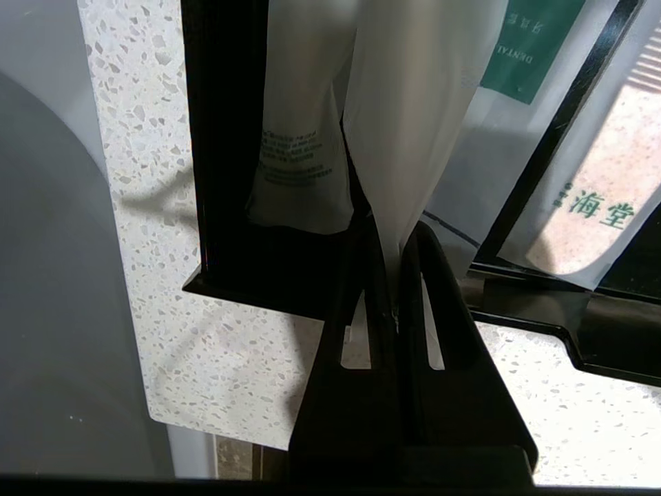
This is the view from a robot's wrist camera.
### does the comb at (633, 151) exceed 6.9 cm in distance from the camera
Yes.

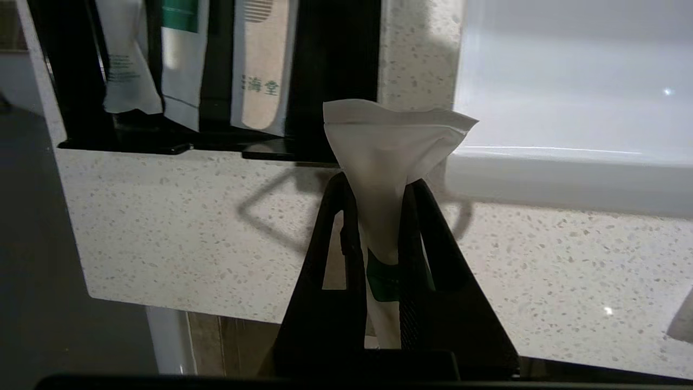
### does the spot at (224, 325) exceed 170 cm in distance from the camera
No.

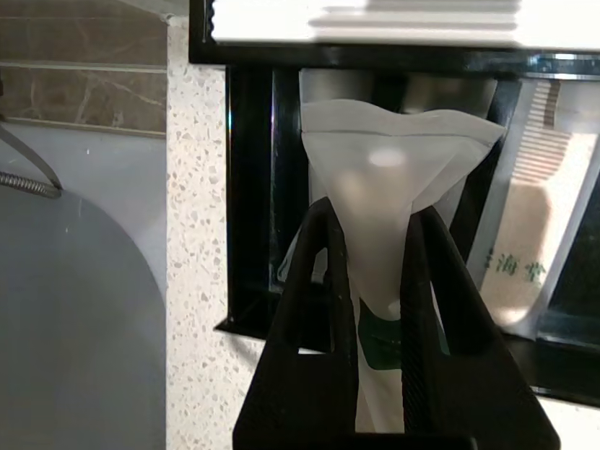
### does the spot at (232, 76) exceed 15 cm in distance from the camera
Yes.

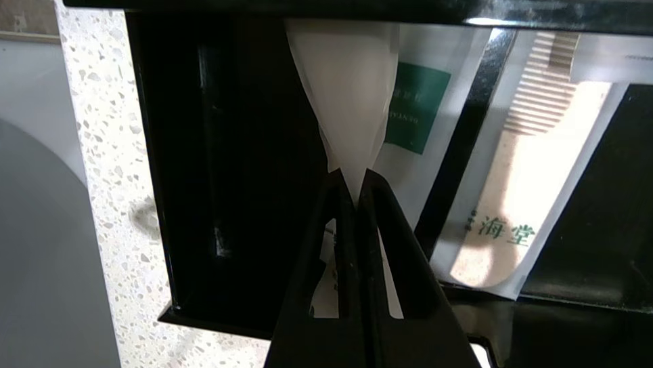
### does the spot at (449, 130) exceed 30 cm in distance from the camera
No.

